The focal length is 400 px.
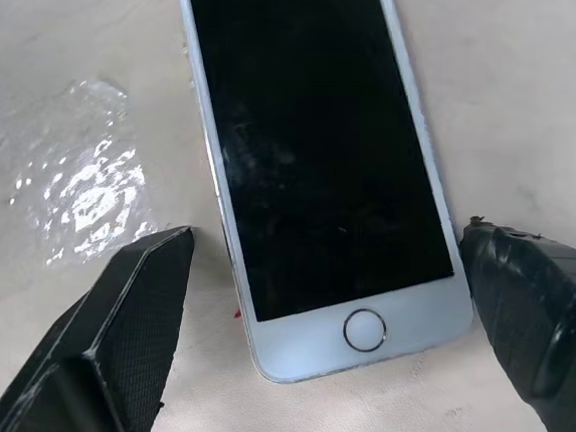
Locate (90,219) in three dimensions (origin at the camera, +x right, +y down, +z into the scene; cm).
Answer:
(-5.2, 0.1, 10.5)

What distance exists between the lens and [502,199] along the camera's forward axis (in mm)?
102

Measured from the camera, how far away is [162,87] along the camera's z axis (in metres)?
0.108

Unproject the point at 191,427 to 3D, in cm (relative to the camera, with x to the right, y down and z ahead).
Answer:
(-2.4, 5.3, 10.0)

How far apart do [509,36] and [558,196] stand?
0.046 meters

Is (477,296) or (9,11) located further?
(9,11)

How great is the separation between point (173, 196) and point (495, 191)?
0.277 feet

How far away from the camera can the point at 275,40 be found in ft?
0.330

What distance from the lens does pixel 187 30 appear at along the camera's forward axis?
10.2 cm

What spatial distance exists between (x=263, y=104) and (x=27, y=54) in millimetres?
72

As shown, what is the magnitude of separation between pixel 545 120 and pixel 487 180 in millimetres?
24

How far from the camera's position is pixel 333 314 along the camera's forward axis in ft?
0.305

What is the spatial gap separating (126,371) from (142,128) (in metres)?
0.067

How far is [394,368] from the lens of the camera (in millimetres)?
100

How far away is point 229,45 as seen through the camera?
0.329 ft

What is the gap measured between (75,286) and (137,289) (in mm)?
46

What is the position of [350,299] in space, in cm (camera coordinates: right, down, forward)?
(1.5, 2.0, 9.3)

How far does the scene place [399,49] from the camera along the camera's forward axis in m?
0.100

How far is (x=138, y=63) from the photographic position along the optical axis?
0.359 feet
